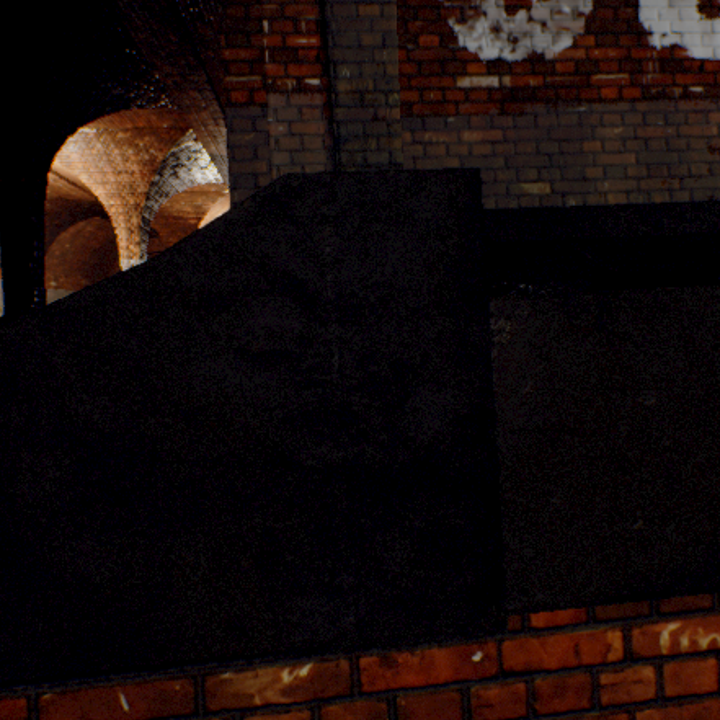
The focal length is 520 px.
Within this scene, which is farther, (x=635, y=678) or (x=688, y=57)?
(x=688, y=57)

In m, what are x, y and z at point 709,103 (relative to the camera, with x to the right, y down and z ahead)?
(2.48, -1.83, 3.51)

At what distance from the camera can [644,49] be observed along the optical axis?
136 inches

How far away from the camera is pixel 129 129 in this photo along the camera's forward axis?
36.7 ft

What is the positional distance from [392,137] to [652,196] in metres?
1.88

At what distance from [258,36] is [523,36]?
5.87 feet

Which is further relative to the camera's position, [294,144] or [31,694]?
[294,144]

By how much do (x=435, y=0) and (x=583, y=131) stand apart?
1342 mm

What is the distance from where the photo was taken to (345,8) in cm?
311

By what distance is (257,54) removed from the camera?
10.9 ft

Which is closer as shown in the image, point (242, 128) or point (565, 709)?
point (565, 709)

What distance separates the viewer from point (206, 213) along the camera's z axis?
17130mm

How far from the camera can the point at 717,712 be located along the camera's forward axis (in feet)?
4.23

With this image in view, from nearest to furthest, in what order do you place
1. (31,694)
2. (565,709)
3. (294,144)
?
(31,694), (565,709), (294,144)

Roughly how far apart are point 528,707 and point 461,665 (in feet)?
0.62

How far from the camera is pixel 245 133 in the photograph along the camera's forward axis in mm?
3361

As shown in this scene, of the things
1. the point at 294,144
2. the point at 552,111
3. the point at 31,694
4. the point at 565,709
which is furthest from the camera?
the point at 552,111

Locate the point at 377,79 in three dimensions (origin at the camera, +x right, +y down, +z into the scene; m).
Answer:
(0.12, -1.78, 3.16)

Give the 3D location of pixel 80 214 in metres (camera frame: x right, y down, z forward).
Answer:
(-9.55, -5.07, 17.83)

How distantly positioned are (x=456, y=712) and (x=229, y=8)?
3.89 metres

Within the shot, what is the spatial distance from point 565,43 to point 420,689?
12.7 ft

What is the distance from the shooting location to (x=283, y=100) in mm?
3212

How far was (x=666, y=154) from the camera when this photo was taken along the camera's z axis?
3512 millimetres
